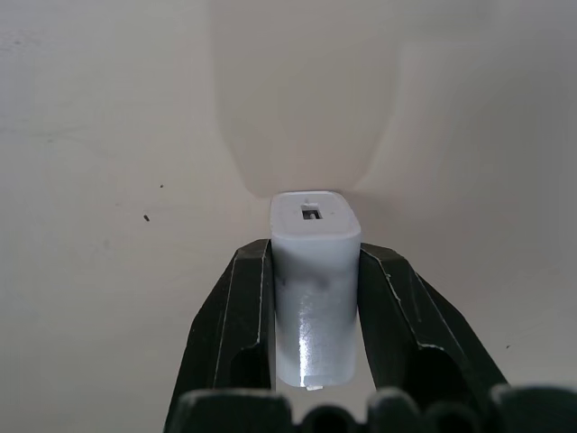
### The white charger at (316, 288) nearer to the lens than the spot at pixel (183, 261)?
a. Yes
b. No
a.

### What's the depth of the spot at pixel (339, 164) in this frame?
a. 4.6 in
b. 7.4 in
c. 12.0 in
a.

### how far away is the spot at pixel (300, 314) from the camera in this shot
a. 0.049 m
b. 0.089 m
b.

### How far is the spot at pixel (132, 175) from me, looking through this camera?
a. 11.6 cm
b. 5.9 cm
a.

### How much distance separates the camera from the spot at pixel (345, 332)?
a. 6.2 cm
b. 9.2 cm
b.

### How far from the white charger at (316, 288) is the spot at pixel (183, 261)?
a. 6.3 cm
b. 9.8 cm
a.

